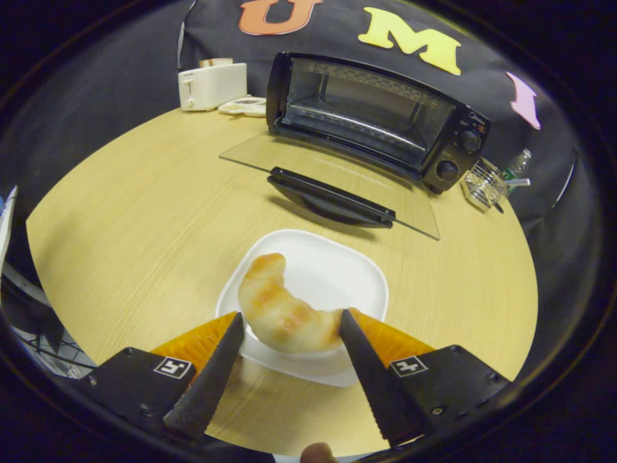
**what is distance of the surface at (367,161) to the camera**
That's 33.2 centimetres.

**Who's closer to the camera, the surface at (223,100) or the surface at (377,368)?**
The surface at (377,368), I think.

**Which is further into the scene, the surface at (172,368) or the surface at (443,179)?**
The surface at (443,179) lies farther out.

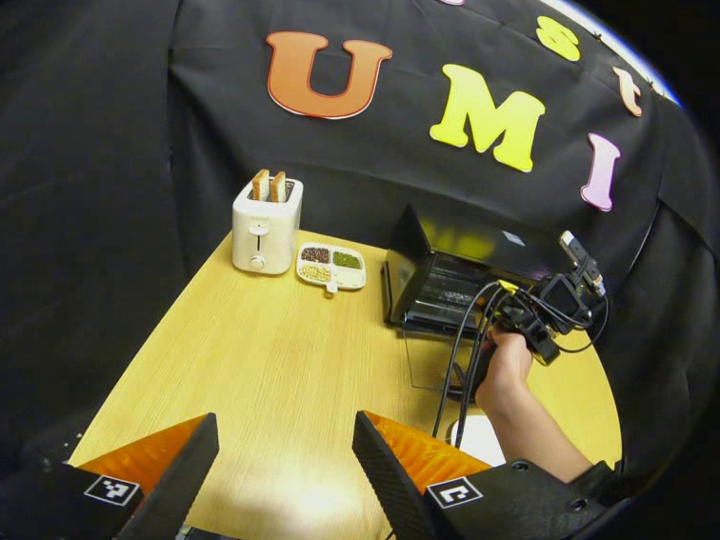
**what is distance of the surface at (454,425) to the camera**
That's 41.3 centimetres.

**Which is further into the scene, the surface at (63,237) or the surface at (170,97)?**
The surface at (170,97) lies farther out.

